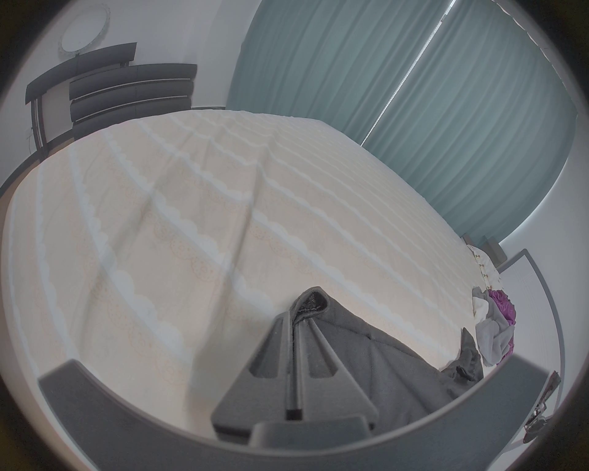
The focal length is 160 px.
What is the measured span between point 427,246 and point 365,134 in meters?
1.143

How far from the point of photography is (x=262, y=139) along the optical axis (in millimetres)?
337

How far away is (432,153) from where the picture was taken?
914mm

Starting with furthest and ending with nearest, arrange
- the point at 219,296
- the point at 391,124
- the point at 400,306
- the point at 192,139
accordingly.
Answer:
1. the point at 391,124
2. the point at 192,139
3. the point at 400,306
4. the point at 219,296

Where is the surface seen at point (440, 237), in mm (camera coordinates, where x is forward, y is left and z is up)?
(517, -610, -11)

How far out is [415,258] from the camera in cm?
29.6

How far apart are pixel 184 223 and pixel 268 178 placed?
0.147 meters

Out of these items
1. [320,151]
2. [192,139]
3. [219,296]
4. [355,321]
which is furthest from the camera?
[320,151]

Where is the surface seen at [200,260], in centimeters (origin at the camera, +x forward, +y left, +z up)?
(12.8, 8.3, -2.3)

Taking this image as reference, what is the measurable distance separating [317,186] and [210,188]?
0.188 meters

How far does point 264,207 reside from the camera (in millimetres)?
199

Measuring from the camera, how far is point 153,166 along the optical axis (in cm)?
16.4

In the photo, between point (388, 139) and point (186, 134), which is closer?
point (186, 134)

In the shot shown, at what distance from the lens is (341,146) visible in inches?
25.14

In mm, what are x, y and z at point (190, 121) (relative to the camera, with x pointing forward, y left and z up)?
(277, 239, 261)

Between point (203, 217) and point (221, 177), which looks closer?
point (203, 217)

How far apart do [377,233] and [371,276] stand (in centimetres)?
10.9

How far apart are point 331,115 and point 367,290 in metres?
1.477

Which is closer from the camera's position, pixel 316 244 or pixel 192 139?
pixel 316 244

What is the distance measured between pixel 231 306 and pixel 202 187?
0.148 m

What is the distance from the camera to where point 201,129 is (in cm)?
27.1

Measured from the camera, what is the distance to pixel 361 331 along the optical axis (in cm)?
14.3

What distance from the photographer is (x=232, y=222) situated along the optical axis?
16.5cm
